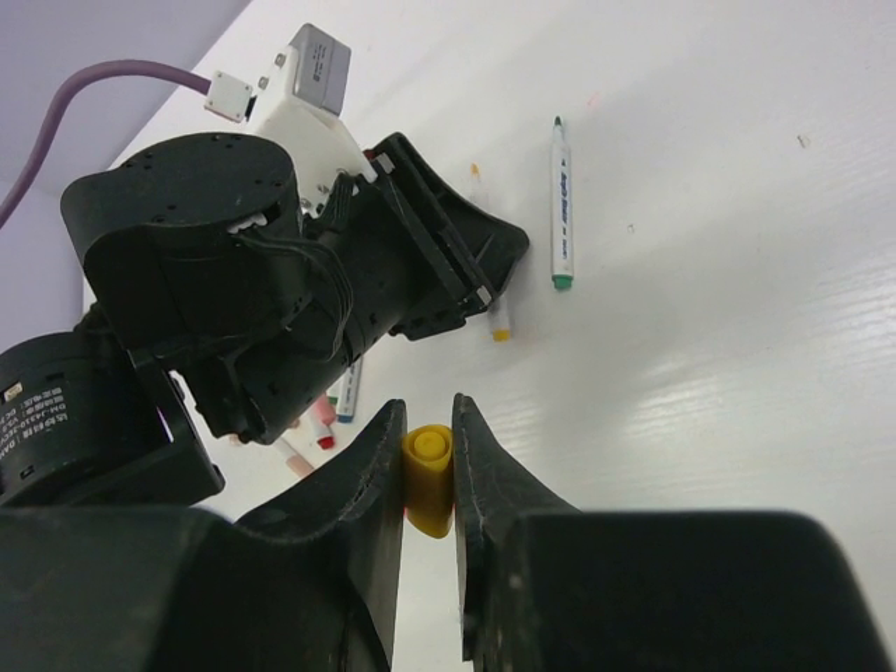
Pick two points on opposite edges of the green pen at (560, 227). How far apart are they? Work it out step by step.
Real span ≈ 11.4 cm
Edges: (559, 116), (562, 289)
Apparent span = √((562 − 559)² + (289 − 116)²) = 173 px
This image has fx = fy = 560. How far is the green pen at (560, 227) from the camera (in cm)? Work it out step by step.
Distance = focal length × real span ÷ apparent span = 560 × 11.4 ÷ 173 = 36.9 cm
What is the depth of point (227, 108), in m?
0.262
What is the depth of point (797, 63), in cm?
27.5
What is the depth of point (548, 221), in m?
0.353
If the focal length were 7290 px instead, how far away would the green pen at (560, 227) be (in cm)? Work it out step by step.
Distance = focal length × real span ÷ apparent span = 7290 × 11.4 ÷ 173 = 480.4 cm
